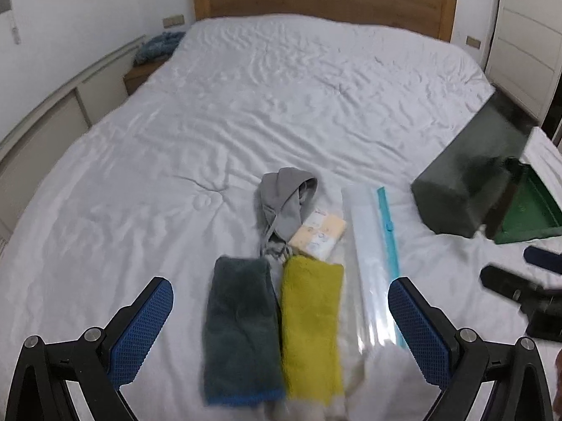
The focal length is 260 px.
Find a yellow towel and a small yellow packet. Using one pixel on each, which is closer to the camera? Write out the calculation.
Yellow towel: pixel (310, 326), depth ≈ 24.1 cm
Small yellow packet: pixel (318, 234), depth ≈ 31.8 cm
Depths: 24.1 < 31.8
Closer: yellow towel
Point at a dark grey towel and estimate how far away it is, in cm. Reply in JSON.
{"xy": [241, 330], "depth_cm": 23.0}
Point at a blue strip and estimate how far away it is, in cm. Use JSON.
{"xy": [389, 235], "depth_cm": 33.4}
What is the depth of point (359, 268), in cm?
30.2
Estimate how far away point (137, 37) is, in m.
1.32
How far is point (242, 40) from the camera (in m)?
0.99
